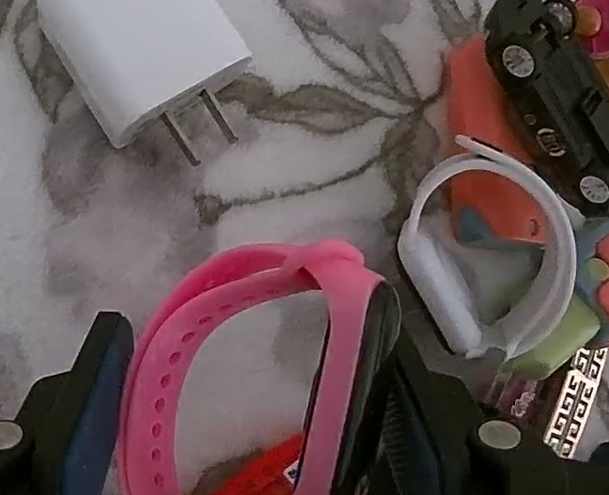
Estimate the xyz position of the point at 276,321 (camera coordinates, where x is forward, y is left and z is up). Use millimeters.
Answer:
(162, 8, -21)

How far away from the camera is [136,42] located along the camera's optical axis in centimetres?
12.8

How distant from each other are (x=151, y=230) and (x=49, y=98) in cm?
4.7

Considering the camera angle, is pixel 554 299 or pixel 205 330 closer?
pixel 205 330

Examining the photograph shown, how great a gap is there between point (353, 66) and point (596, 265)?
4.20 inches

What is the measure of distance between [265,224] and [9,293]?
0.07 meters

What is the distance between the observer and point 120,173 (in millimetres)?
149

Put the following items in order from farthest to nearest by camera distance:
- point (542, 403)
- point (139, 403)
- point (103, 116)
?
point (542, 403) → point (103, 116) → point (139, 403)

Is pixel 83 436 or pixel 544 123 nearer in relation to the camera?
pixel 83 436

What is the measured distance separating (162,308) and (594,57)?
0.534 ft

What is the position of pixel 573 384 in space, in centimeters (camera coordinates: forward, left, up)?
(17.9, -9.2, -4.8)

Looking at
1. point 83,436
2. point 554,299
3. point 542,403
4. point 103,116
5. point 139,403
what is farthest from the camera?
point 542,403

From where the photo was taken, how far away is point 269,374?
160 mm

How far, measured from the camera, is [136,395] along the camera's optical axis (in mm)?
103

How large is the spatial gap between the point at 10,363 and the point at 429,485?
0.11 meters

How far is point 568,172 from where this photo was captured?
0.520 ft

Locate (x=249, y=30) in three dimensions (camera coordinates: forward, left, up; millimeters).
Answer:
(166, 16, 65)

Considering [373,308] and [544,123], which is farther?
[544,123]

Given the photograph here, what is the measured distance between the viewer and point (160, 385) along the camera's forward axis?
10.6 centimetres

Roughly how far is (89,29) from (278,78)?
0.06 meters

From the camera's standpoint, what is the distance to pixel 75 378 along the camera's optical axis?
0.294 feet

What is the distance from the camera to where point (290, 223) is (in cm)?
16.5

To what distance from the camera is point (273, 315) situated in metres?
0.16
